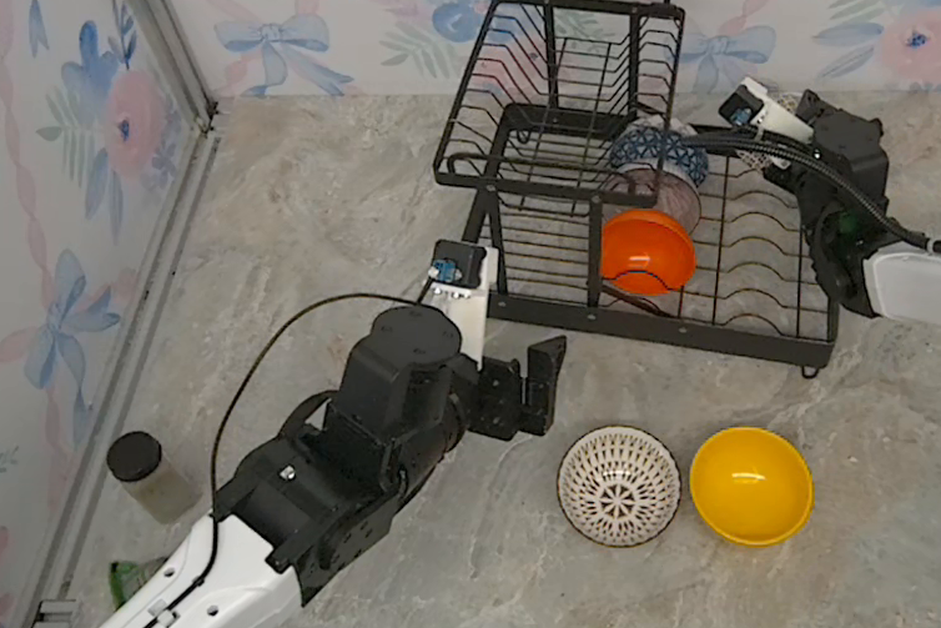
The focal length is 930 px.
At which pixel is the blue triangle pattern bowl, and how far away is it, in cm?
(664, 141), 111.2 cm
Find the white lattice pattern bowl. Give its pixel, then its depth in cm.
(617, 478), 89.7 cm
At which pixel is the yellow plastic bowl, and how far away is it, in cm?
(751, 487), 86.9 cm
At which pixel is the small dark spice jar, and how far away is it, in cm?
(134, 455), 81.6 cm
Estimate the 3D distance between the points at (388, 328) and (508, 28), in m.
0.467
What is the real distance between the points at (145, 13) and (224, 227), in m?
0.271
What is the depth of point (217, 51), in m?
1.196
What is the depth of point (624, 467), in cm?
89.9
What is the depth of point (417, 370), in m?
0.556
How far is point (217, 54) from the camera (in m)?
1.199
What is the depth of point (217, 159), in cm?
118.6
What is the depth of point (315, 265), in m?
1.072
